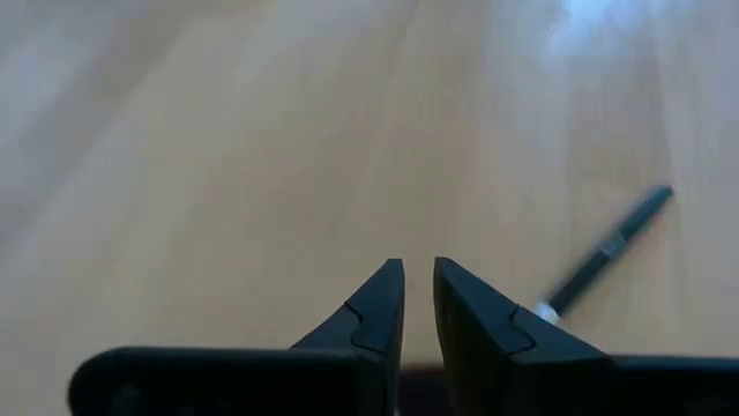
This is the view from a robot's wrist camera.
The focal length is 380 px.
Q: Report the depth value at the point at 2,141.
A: approximately 19.5 centimetres
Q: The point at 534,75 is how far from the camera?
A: approximately 20.7 centimetres
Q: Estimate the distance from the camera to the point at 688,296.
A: approximately 14.7 centimetres
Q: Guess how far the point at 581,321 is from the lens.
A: approximately 14.3 centimetres
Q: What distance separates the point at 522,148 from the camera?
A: approximately 18.3 centimetres
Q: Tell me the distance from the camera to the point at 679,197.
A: approximately 16.8 centimetres
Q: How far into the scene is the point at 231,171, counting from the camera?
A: approximately 18.2 centimetres
